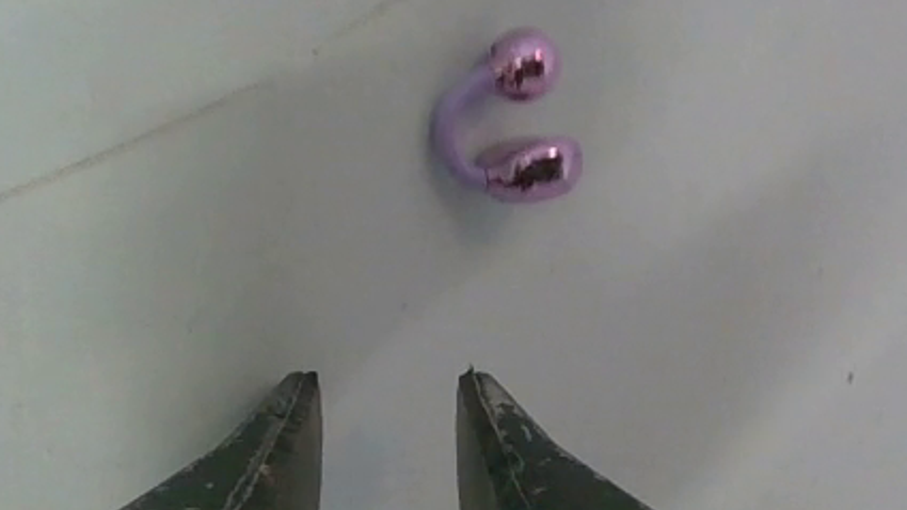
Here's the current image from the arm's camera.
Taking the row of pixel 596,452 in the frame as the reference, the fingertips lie above it.
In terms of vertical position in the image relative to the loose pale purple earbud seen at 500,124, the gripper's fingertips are further down.
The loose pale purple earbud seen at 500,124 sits 0.056 meters from the gripper's fingertips.
